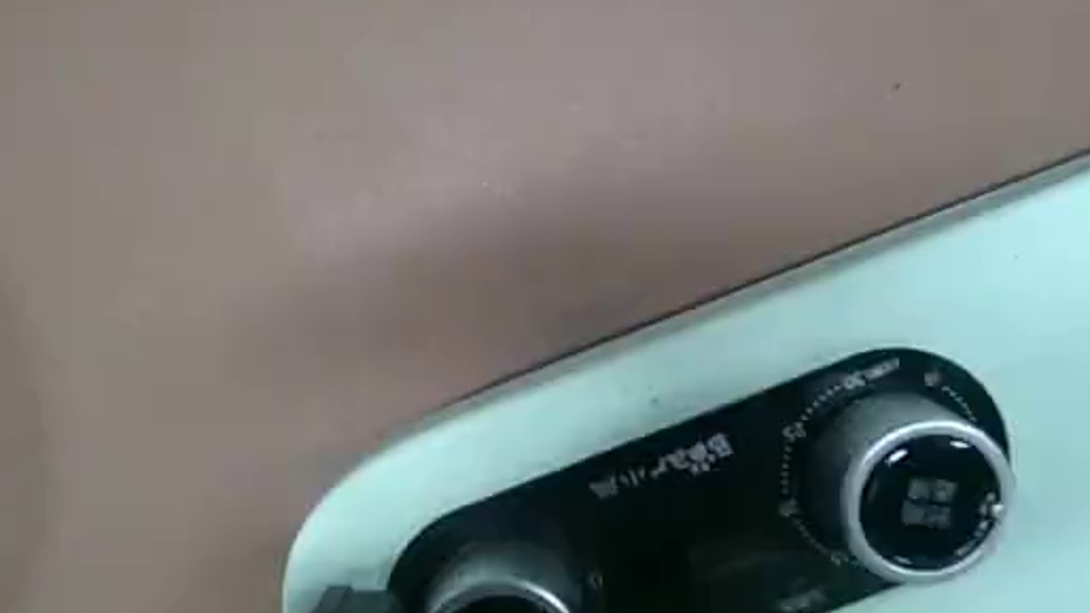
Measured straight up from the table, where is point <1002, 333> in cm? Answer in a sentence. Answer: Relative to the table, the height of point <1002, 333> is 5.5 cm.
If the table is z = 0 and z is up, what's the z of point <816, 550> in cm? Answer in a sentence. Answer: Point <816, 550> is 5.5 cm above the table.
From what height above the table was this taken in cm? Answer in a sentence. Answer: The camera is 21.7 cm above the table.
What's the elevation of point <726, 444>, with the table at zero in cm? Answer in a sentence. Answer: Point <726, 444> is 5.5 cm above the table.
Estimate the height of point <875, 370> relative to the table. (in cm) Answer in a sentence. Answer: Point <875, 370> is 5.6 cm above the table.
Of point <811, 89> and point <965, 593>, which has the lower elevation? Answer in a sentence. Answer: The one that's lower is point <811, 89>.
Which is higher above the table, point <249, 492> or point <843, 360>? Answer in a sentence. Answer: Of point <249, 492> and point <843, 360>, point <843, 360> is higher.
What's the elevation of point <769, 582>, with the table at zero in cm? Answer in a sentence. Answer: Measured up from the table, point <769, 582> is at 5.5 cm.
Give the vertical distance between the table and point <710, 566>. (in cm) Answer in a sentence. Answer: Measured up from the table, point <710, 566> is at 5.5 cm.
